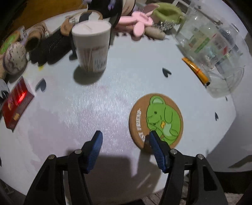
Query: What's farther from the viewpoint: the orange tube near 196,70 or the white paper cup near 91,45?
Result: the orange tube
Query: What's farther from the viewpoint: the point at 105,174 or the frog coaster near 155,120?
Result: the frog coaster near 155,120
Query: What's farther from the viewpoint: the bench near 97,101 or the point at 146,83?
Result: the point at 146,83
Query: Please tell me the depth of the point at 54,117 as seen from the camera. Answer in centimeters.
Result: 11.5 centimetres
Query: The bench near 97,101 and the frog coaster near 155,120: distance (centimeters)?
Result: 8.9 centimetres
